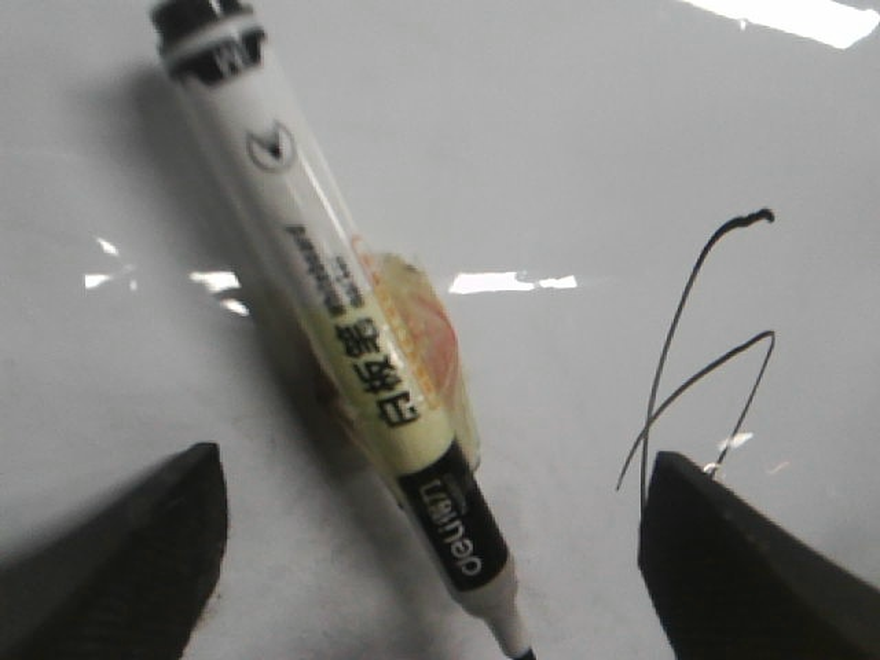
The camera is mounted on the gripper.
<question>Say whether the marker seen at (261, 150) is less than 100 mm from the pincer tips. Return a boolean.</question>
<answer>True</answer>
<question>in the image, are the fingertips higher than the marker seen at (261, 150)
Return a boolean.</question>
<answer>False</answer>
